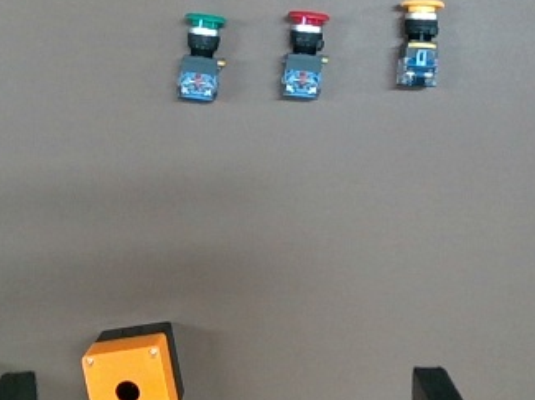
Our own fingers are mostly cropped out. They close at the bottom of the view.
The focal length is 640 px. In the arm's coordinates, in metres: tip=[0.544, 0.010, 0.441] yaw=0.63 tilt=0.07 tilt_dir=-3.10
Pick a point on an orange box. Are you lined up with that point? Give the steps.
Orange box: at (134, 377)
Going straight down, the gripper lands at: (278, 174)
Gap right in the picture: about -0.130 m
Gap up in the picture: about -0.176 m
Picture right, in the arm's axes = (cos(yaw), sin(yaw)) = (cos(0.63), sin(0.63)) = (0.808, 0.589)
Picture up, in the arm's axes = (-sin(yaw), cos(yaw)) = (-0.589, 0.808)
Move = gap right * picture right + gap up * picture up = -0.130 * (0.808, 0.589) + (-0.176) * (-0.589, 0.808) = (-0.001, -0.219) m
Target = tip + move = (0.544, 0.010) + (-0.001, -0.219) = (0.543, -0.209) m
Distance to move = sqrt((-0.001)^2 + (-0.219)^2) = 0.219 m
Lined up (within 0.02 m)? 0.219 >= 0.02, so no
